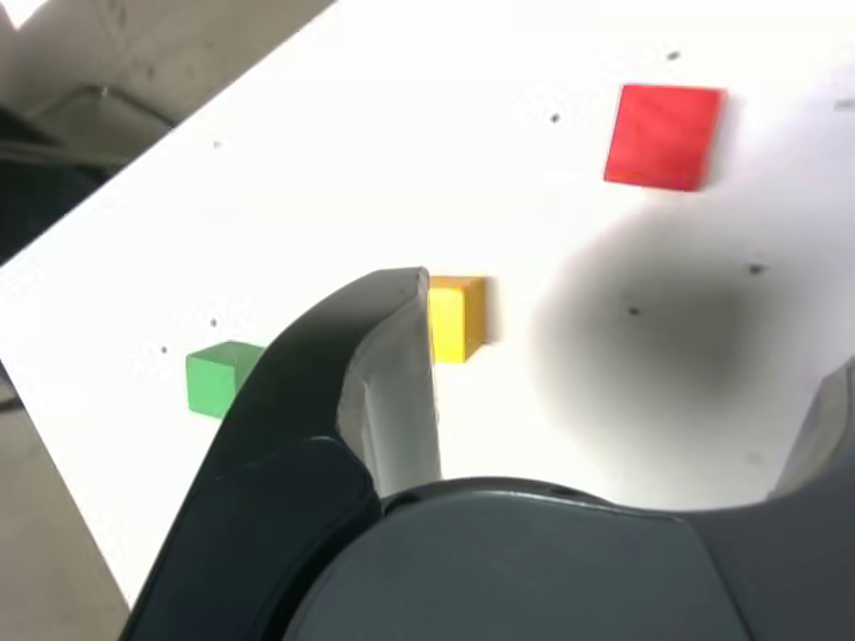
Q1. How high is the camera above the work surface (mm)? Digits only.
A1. 284

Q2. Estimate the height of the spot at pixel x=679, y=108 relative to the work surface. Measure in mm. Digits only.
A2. 40

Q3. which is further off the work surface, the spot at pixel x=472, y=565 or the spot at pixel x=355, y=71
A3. spot at pixel x=472, y=565

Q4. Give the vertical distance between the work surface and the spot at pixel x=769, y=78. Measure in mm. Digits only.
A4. 0

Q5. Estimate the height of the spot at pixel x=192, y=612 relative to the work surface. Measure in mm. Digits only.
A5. 249

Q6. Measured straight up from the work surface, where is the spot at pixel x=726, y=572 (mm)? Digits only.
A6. 231

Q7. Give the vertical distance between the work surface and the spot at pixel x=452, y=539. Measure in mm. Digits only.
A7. 236

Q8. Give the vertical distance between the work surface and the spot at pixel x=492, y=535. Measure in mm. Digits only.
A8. 235

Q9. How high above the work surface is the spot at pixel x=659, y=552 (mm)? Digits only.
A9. 232

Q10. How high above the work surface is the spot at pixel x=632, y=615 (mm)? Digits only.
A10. 238

